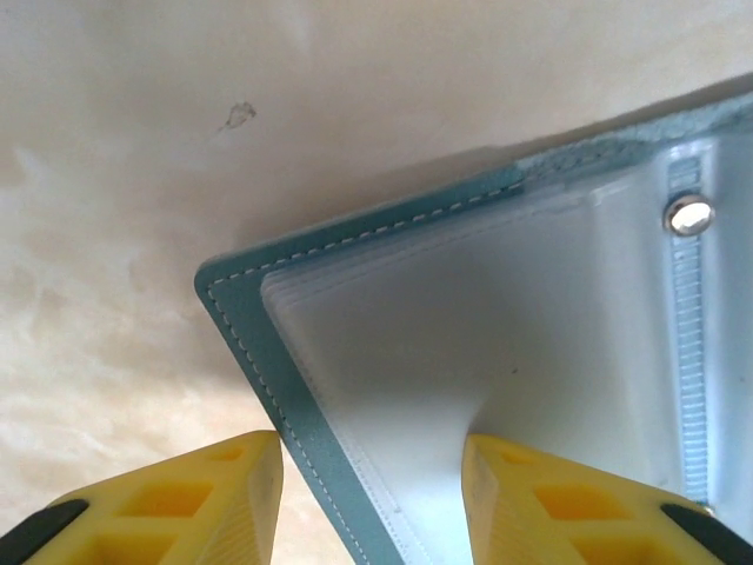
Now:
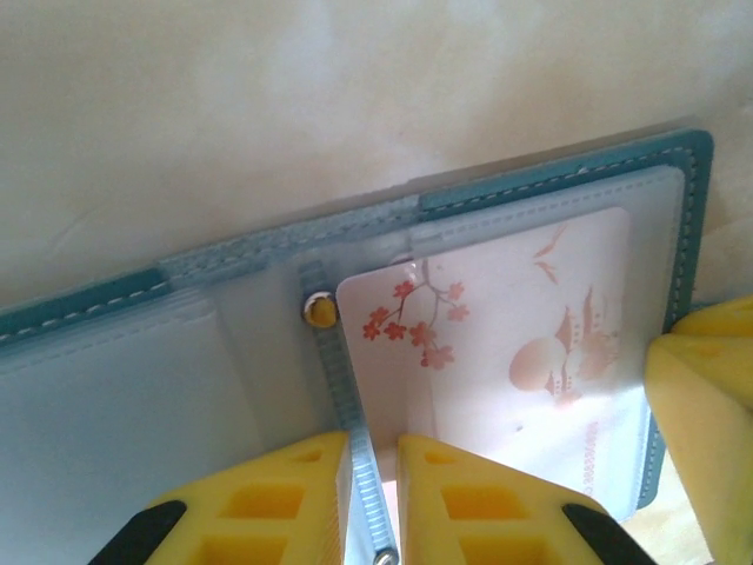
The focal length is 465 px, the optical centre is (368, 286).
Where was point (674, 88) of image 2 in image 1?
out of view
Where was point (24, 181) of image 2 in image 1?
[401, 88]
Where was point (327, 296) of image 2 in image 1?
[700, 199]
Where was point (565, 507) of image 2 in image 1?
on the gripper
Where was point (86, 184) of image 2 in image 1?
[454, 85]
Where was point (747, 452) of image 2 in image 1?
out of view
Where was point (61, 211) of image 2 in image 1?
[428, 115]
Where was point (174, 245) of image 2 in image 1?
[529, 146]
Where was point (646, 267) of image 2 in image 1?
out of view
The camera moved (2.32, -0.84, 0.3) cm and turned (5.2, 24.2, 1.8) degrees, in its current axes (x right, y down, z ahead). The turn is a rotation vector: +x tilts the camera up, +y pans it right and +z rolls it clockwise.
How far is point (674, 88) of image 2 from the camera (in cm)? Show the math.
Same point in image 1: out of view, so can't triangulate
Depth ~ 8.2 cm
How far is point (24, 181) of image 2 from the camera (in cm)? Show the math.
Same point in image 1: (401, 88)
Lens distortion: small
Without the rotation = (401, 88) rotated by (-5.2, -24.2, -1.8) degrees = (194, 128)
Disparity in x = 194 - 24 = 170 px
Pixels from centre = 194 - 368 = -174 px
Depth = (focal length * move right - pixels from centre * move ahead) / disparity = (465 * 2.32 - (-174) * 0.3) / 170 = (1078.8 - (-52.2)) / 170 = 1131 / 170 = 6.7 cm
